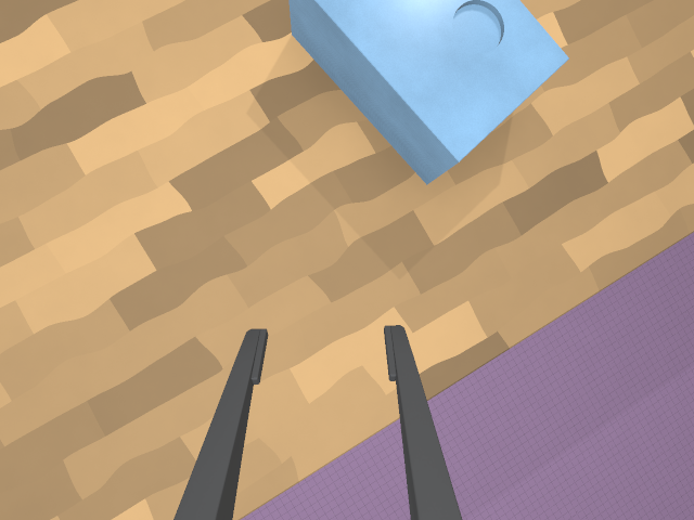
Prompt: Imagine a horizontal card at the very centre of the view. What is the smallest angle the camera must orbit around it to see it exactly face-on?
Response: 6 deg

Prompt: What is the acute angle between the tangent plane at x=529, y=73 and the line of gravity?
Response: 90 deg

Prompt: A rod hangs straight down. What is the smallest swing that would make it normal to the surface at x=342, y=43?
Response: 90 deg

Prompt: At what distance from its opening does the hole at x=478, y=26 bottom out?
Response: 0.4 cm

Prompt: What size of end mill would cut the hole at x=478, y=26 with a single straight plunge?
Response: 3.7 cm

